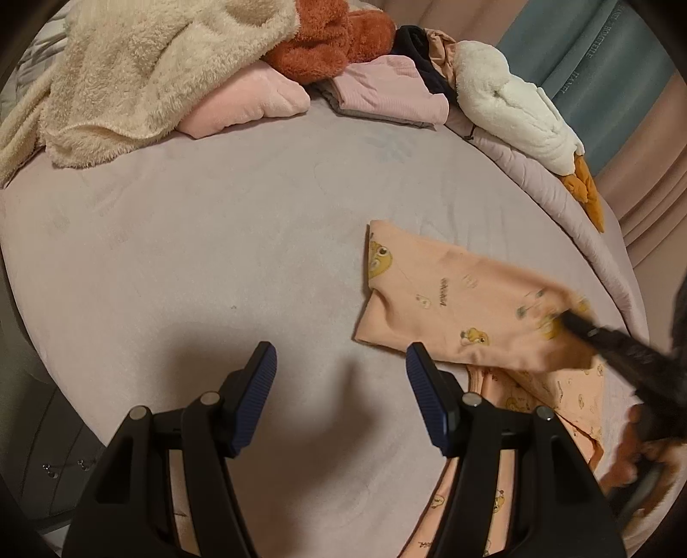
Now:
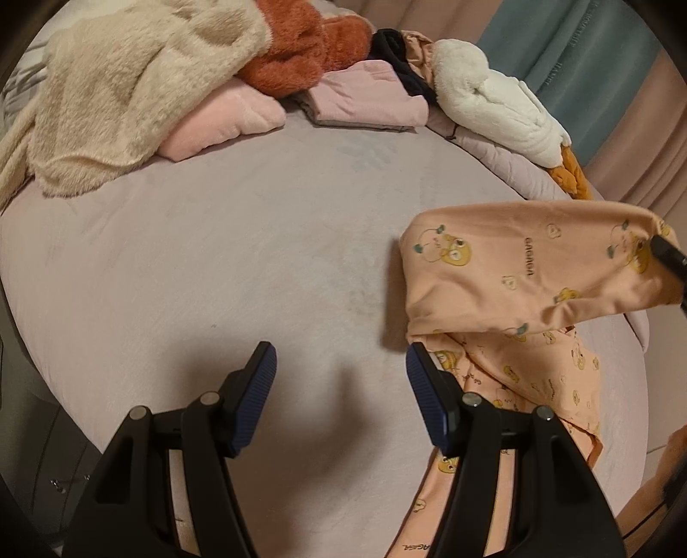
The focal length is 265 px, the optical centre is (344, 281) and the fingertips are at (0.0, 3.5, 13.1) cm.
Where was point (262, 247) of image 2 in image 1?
[284, 229]
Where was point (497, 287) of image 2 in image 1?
[510, 288]
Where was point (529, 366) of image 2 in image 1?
[540, 368]
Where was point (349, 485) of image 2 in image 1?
[369, 477]
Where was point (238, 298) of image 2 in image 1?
[258, 280]
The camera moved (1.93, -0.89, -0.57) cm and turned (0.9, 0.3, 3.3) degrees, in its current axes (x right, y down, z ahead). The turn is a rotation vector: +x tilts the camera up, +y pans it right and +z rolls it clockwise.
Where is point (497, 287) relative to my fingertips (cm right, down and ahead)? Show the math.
Same point in image 1: (510, 288)
Lens distortion: too large to triangulate
Estimated depth ≈ 17.5 cm
Right of the camera ≈ 11.5 cm
Down from the camera ≈ 0.5 cm
From the fingertips = (right, down, depth) - fingertips = (11.5, 0.5, 17.5) - (0.0, 3.5, 13.1) = (11.5, -3.0, 4.4) cm
If I closed now, would that point be between the fingertips? no
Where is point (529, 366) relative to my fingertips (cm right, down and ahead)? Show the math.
Same point in image 1: (540, 368)
Lens distortion: too large to triangulate
Estimated depth ≈ 23.8 cm
Right of the camera ≈ 21.3 cm
Down from the camera ≈ 9.8 cm
From the fingertips = (right, down, depth) - fingertips = (21.3, 9.8, 23.8) - (0.0, 3.5, 13.1) = (21.3, 6.3, 10.7) cm
If I closed now, would that point be between the fingertips? no
